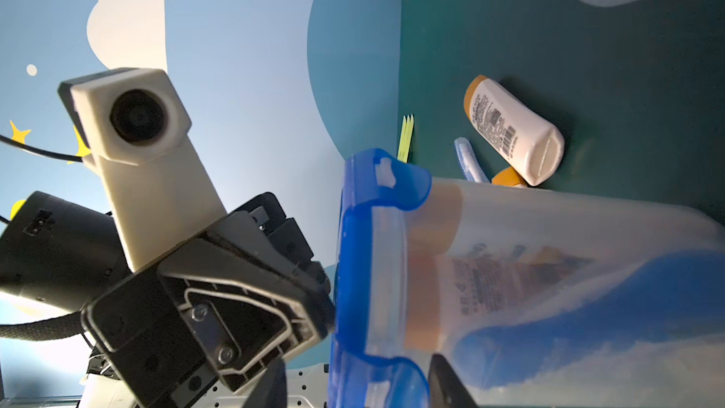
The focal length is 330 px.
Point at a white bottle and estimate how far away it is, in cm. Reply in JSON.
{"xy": [526, 139], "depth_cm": 21.0}
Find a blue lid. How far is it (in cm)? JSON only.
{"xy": [383, 384], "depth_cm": 9.5}
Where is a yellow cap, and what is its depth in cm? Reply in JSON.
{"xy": [467, 100], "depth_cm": 30.0}
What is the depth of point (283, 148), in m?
0.74
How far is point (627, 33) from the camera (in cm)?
16.5
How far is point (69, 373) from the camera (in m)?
0.79
